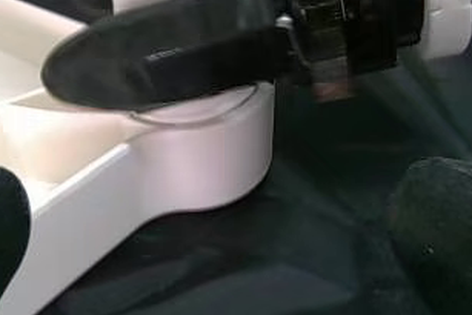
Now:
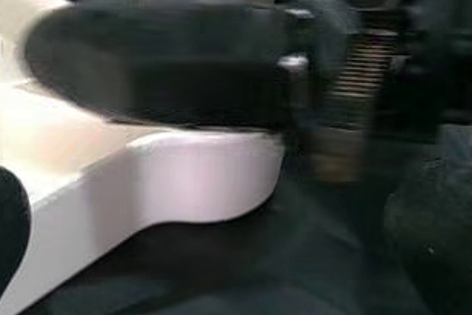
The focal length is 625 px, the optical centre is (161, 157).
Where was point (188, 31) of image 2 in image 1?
moved
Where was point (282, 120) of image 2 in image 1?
moved
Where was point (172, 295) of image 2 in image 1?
[176, 286]
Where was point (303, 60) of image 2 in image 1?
moved
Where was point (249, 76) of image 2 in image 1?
moved
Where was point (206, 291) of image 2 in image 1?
[208, 279]
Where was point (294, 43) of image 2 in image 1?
moved
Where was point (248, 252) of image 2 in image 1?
[247, 238]
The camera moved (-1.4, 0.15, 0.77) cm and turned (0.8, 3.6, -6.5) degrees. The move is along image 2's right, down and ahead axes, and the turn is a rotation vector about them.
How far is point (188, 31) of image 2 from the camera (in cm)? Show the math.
Same point in image 1: it moved, so can't triangulate
Estimated depth ~ 9.4 cm
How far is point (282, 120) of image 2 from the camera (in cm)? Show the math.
Same point in image 1: it moved, so can't triangulate
Estimated depth ~ 9.9 cm
